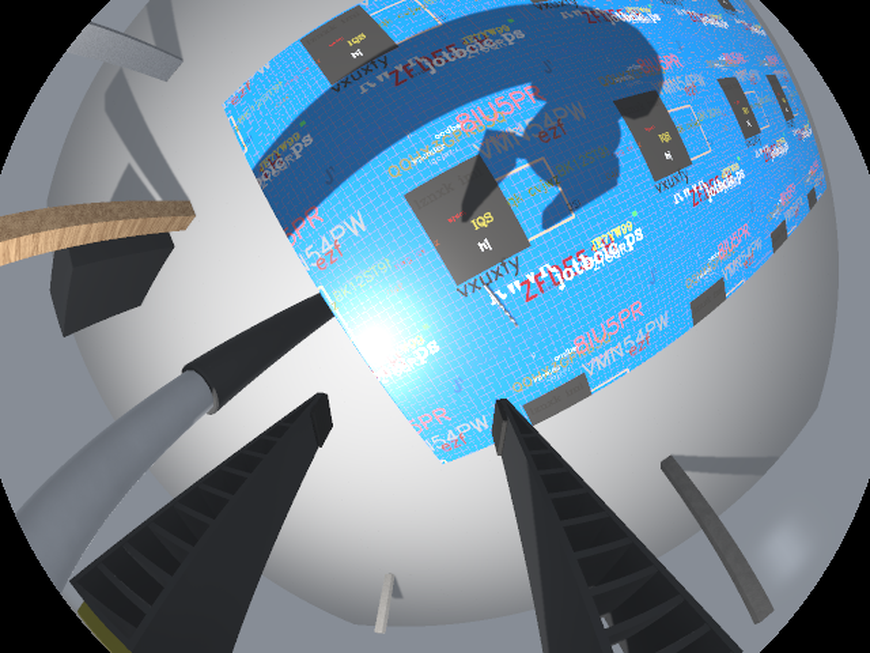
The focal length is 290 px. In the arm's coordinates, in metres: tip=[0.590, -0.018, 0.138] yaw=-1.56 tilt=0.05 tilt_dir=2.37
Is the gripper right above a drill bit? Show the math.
Drill bit: at (499, 304)
Spot straight below the gripper: (434, 304)
Gap right in the image ≈ 0.066 m
Gap up in the image ≈ 0.004 m
Image right, in the arm's axes = (cos(yaw), sin(yaw)) = (cos(-1.56), sin(-1.56)) = (0.011, -1.000)
Image up, in the arm's axes = (-sin(yaw), cos(yaw)) = (1.000, 0.011)
Move = gap right * image right + gap up * image up = 0.066 * (0.011, -1.000) + 0.004 * (1.000, 0.011) = (0.005, -0.066) m
Goal = tip + move = (0.590, -0.018) + (0.005, -0.066) = (0.595, -0.084) m
Length of the move = sqrt(0.005^2 + (-0.066)^2) = 0.066 m
Lined up (within 0.02 m)? 0.066 >= 0.02, so no
